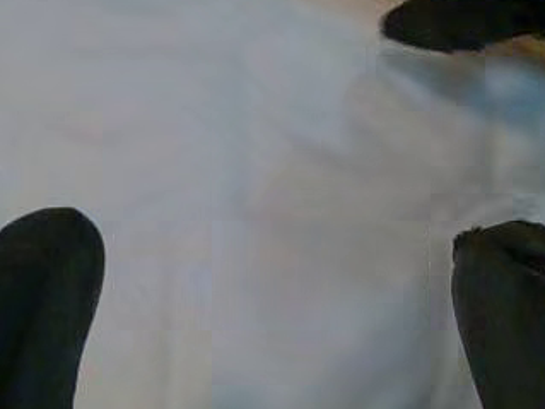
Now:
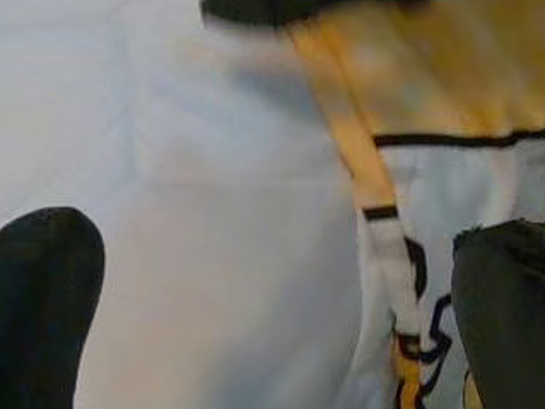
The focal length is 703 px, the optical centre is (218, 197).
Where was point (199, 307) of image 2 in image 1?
[295, 325]
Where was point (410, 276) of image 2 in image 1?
hidden
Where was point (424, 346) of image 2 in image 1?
hidden
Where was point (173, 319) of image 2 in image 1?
[270, 334]
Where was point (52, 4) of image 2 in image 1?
[176, 27]
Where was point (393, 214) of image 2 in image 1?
hidden
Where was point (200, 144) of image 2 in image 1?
[308, 172]
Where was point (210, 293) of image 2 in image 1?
[307, 314]
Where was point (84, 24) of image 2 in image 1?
[205, 48]
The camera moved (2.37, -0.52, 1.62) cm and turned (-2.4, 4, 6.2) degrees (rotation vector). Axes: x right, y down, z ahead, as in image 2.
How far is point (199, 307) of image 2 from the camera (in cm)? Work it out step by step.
Match in image 1: (295, 325)
Lens distortion: small
Without the rotation = (295, 325) rotated by (2.4, -4, -6.2) degrees = (257, 288)
Shift in x = 257 − 199 = 58 px
Pixels from centre = 257 − 218 = 39 px
Depth = (focal length × move right − pixels from centre × move ahead) ÷ shift = (703 × 2.37 − 39 × 1.62) ÷ 58 = (1666.11 − 63.18) ÷ 58 = 1602.93 ÷ 58 = 27.6 cm
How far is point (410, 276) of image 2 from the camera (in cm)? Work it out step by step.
Match in image 1: hidden, so can't triangulate
Depth ≈ 30.2 cm
